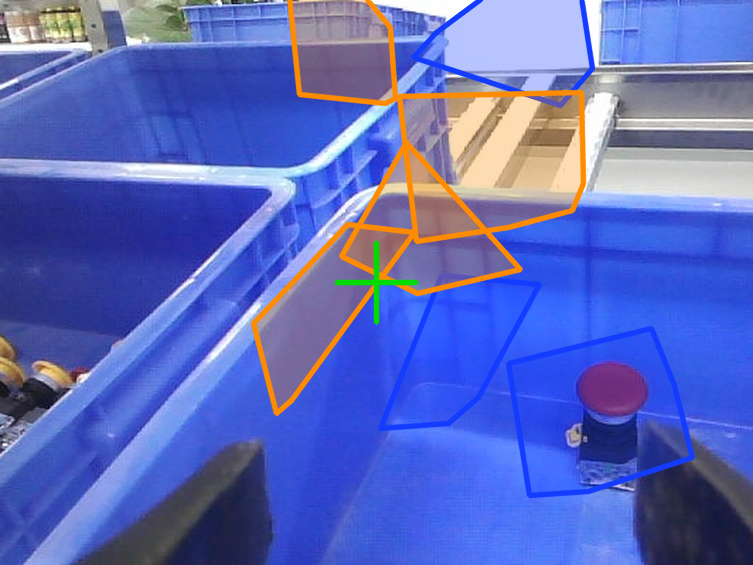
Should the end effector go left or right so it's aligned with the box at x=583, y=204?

right

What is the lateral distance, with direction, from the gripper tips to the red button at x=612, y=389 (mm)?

right: 92 mm

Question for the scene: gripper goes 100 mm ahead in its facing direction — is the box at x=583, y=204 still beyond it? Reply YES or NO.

YES

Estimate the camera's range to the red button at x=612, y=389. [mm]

375 mm

